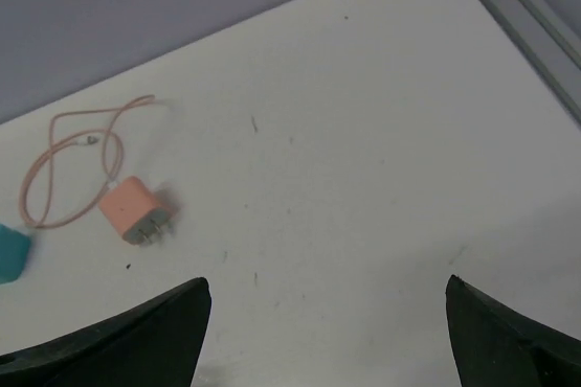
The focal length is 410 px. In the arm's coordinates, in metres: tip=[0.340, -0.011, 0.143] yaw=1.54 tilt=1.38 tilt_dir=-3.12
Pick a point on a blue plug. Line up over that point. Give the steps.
Blue plug: pixel (14, 245)
Going straight down, the gripper lands at: (390, 366)
Error right in the picture: about -0.343 m
Error up in the picture: about 0.120 m
Picture right, in the arm's axes = (cos(yaw), sin(yaw)) = (cos(1.54), sin(1.54)) = (0.031, 1.000)
Picture up, in the arm's axes = (-sin(yaw), cos(yaw)) = (-1.000, 0.031)
Move = error right * picture right + error up * picture up = -0.343 * (0.031, 1.000) + 0.120 * (-1.000, 0.031) = (-0.131, -0.339) m
New position = tip + move = (0.340, -0.011) + (-0.131, -0.339) = (0.209, -0.350) m
Length of the move = sqrt((-0.131)^2 + (-0.339)^2) = 0.363 m
Lined up before moving (within 0.02 m)? 0.363 >= 0.02, so no
